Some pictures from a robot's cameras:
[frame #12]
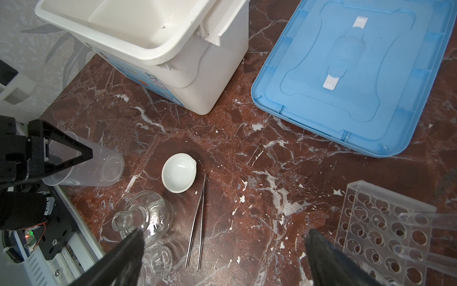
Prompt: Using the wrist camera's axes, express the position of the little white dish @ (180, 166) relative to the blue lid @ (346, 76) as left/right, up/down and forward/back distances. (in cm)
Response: Left by 29.8 centimeters, down by 15.0 centimeters, forward by 1.0 centimeters.

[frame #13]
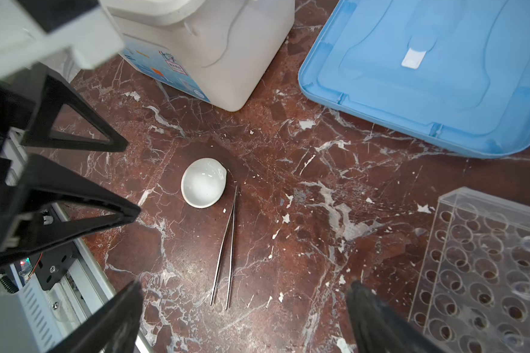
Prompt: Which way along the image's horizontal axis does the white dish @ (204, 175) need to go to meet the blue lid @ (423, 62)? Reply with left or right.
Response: Right.

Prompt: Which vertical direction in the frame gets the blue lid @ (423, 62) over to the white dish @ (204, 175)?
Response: Down.

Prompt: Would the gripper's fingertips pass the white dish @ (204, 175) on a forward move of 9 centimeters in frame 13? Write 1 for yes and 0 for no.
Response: 0

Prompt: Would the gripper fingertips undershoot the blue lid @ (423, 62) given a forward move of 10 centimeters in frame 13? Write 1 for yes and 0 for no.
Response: 1

